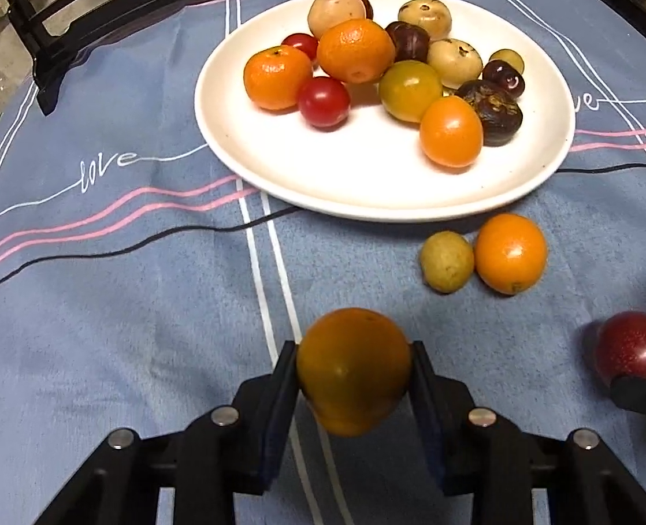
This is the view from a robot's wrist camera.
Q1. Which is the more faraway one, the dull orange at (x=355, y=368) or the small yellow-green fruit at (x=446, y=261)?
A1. the small yellow-green fruit

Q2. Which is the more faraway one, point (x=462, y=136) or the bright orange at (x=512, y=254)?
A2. point (x=462, y=136)

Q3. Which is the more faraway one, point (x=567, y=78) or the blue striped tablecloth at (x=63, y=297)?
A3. point (x=567, y=78)

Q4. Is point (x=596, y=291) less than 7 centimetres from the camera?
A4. nope

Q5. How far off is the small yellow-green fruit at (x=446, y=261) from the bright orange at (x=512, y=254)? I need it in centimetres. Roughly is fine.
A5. 3 centimetres

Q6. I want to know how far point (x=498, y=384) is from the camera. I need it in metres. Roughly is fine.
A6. 0.15 metres

